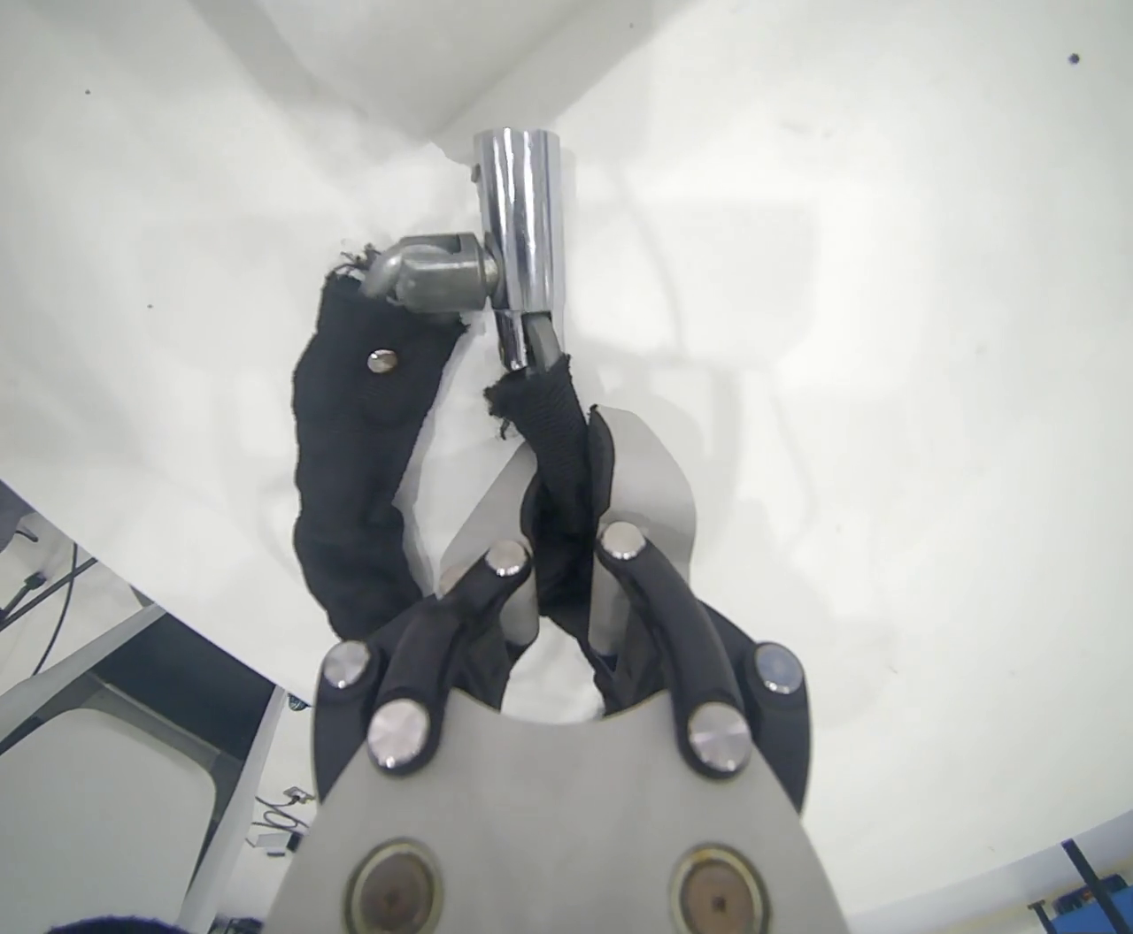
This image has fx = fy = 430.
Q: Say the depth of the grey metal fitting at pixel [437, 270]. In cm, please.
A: 8.8
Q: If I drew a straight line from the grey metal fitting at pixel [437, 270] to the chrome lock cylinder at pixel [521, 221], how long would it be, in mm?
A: 20
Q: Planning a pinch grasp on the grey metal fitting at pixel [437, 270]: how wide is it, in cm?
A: 1.6
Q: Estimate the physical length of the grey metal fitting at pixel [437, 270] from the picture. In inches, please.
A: 1.2
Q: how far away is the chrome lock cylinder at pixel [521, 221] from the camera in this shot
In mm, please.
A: 86
